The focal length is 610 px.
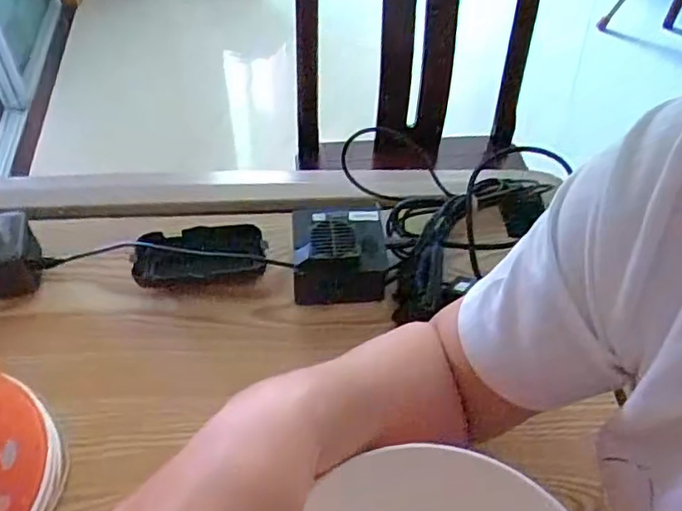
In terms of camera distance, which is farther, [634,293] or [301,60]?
[301,60]

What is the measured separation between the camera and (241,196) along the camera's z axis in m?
0.607

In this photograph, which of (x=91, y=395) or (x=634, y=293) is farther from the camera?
(x=91, y=395)

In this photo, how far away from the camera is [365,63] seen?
4.751 feet

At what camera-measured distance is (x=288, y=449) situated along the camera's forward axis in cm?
23.6

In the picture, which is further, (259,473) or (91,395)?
(91,395)

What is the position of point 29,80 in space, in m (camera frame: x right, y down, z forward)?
(-1.083, -0.611, 2.128)

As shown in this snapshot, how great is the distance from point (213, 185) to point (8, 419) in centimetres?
30.9

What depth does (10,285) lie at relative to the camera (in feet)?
1.644

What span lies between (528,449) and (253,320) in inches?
9.32

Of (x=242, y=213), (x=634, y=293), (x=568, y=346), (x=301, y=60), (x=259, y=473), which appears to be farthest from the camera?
(x=301, y=60)

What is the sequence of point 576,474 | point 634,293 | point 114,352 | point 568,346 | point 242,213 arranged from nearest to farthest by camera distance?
point 634,293 → point 568,346 → point 576,474 → point 114,352 → point 242,213

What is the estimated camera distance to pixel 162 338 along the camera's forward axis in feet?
1.626

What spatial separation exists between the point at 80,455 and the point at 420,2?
0.887 metres

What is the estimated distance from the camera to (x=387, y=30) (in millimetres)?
1039

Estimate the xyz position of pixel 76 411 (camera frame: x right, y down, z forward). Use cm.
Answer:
(-19.6, 11.6, 45.3)

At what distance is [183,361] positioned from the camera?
0.488 meters

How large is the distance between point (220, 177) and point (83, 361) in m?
0.233

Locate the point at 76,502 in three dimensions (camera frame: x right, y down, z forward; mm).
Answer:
(-178, 166, 412)

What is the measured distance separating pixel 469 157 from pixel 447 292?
803 millimetres

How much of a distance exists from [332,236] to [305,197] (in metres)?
0.115

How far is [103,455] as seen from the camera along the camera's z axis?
0.435 metres

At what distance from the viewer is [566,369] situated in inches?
12.99
